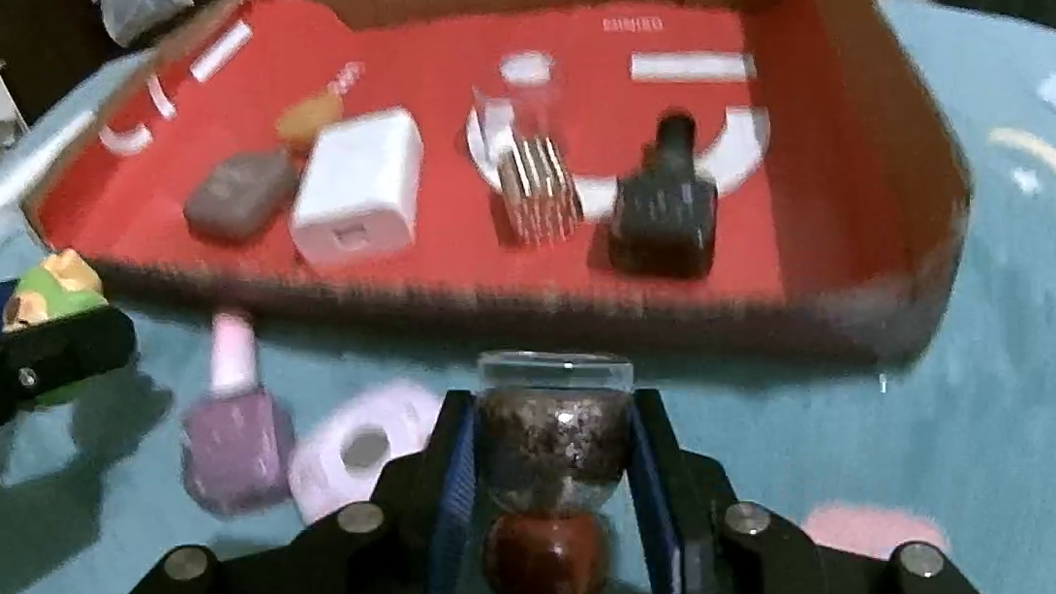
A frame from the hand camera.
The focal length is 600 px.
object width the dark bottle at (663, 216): 3.3 cm
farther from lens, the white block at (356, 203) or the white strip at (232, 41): The white strip
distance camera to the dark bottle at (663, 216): 18.2 cm
